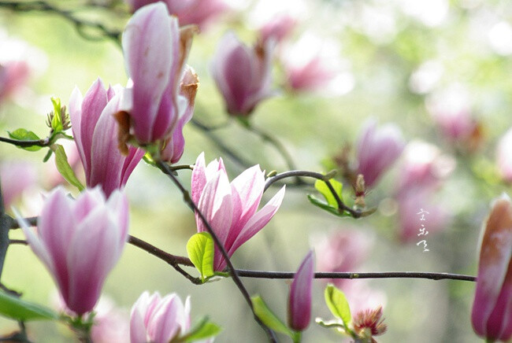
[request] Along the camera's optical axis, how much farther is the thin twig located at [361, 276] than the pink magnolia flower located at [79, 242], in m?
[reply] by 0.104m
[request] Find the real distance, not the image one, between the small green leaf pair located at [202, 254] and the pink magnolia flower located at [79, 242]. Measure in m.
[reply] About 0.136m apart.
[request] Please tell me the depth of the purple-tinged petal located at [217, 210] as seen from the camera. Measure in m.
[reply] Around 0.790m.
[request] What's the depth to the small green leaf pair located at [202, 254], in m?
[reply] It's roughly 0.778m from the lens.
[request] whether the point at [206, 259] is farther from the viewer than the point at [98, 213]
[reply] yes
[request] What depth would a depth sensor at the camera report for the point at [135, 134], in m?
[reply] Depth: 0.738m.
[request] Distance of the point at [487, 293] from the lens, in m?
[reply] Its depth is about 0.766m.
